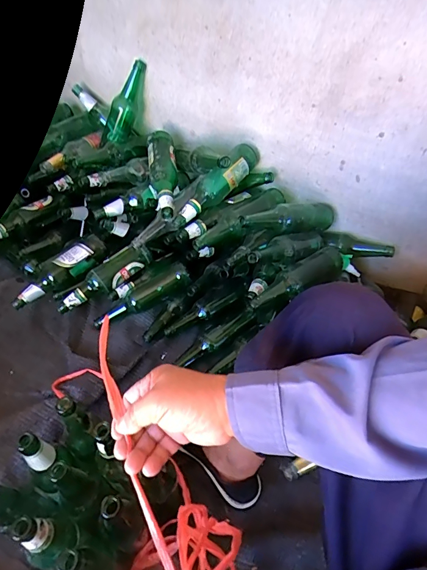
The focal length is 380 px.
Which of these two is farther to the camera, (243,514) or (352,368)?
(243,514)

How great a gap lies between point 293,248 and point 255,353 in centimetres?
33.9

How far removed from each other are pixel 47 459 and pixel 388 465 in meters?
0.483

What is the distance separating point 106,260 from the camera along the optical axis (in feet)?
3.035

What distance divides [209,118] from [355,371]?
0.774 meters

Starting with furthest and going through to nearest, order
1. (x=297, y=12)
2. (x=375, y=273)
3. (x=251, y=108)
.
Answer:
(x=375, y=273), (x=251, y=108), (x=297, y=12)

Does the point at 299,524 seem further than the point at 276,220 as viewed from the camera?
No

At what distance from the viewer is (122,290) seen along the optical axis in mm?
934

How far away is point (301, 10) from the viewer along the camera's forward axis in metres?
0.678

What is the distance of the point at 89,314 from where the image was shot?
949 mm

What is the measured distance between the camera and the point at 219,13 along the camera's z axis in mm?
751

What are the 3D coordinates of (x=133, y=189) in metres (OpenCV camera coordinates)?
(-0.205, -0.246, 0.978)

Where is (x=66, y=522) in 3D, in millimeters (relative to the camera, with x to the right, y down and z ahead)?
(-223, 361, 577)

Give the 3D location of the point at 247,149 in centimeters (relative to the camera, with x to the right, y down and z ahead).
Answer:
(8.2, -32.1, 90.2)

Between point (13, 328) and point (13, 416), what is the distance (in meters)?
0.254

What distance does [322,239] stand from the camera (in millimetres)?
915

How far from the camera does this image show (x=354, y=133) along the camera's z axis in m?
0.771

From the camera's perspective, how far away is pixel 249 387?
1.137 ft

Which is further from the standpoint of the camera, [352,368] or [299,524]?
[299,524]

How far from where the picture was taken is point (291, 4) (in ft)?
2.239

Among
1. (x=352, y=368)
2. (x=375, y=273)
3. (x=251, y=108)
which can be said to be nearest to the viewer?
(x=352, y=368)

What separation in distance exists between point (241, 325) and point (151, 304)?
0.734 feet

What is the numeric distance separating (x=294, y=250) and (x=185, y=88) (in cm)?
46.4
